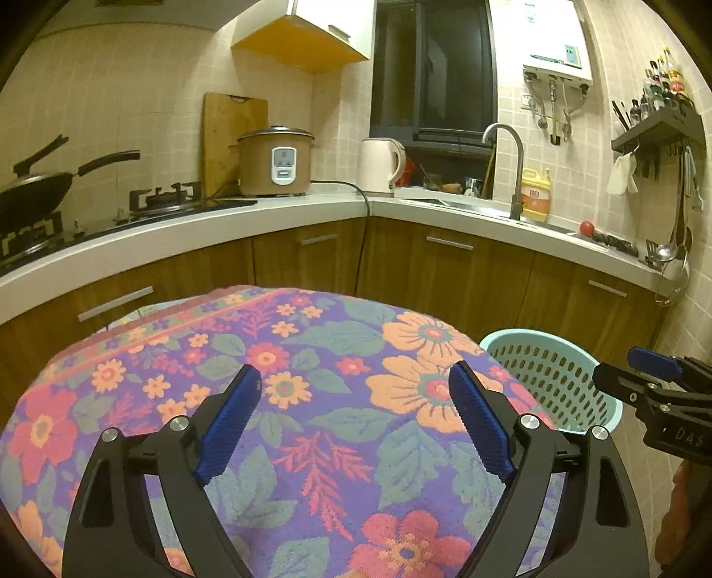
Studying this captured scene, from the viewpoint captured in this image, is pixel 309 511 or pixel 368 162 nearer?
pixel 309 511

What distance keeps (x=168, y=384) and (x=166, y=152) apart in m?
0.915

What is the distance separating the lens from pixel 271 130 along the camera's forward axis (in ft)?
2.386

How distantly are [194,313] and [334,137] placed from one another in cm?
116.9

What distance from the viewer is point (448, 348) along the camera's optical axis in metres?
0.287

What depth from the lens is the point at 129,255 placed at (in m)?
0.301

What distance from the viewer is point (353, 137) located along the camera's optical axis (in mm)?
1246

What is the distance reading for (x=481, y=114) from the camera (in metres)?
1.036

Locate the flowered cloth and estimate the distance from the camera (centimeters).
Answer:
(311, 422), 19.3 centimeters

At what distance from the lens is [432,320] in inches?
13.62

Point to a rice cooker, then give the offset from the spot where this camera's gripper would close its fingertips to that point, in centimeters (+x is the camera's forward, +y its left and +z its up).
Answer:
[276,162], offset (62.2, 24.7, 44.5)

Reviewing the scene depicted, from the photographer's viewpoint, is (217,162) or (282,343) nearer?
(282,343)

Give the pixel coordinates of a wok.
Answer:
(35, 191)

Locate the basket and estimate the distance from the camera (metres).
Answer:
[556, 382], 0.407 metres

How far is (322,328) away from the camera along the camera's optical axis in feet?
1.037

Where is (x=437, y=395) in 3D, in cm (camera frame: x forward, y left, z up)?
(22.3, -7.2, -8.9)

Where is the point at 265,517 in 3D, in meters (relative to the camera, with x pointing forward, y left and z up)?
(0.117, 0.054, -0.134)

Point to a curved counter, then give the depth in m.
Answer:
(267,222), 0.522 m

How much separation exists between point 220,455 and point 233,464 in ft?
0.371

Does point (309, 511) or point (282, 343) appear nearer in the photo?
point (309, 511)

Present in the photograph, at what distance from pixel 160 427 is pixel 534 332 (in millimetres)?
563

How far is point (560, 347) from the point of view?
1.327 feet

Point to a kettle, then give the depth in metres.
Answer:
(380, 166), 0.970 metres
